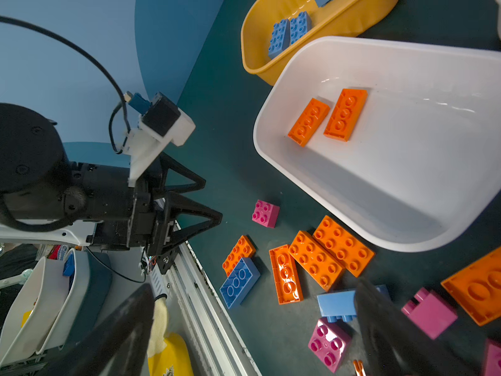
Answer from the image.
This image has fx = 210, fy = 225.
State which way the yellow plastic tub at pixel [345, 17] must move sideways for it to be horizontally centred in the photo.
left
Moving the small pink brick at pixel [265, 213] toward the yellow plastic tub at pixel [345, 17]: is that a move to the left or to the right in this view?
right
If the robot picked up the yellow plastic tub at pixel [345, 17], which horizontal direction would it need to carry it to reach the blue rectangular brick at pixel [245, 274]?
left
Is the yellow plastic tub at pixel [345, 17] down or up from the blue rectangular brick at pixel [245, 274] as it appears in the image?
up
To bring the small pink brick at pixel [265, 213] over to the blue rectangular brick at pixel [245, 274], does the robot need to move it down or up in the image?
down
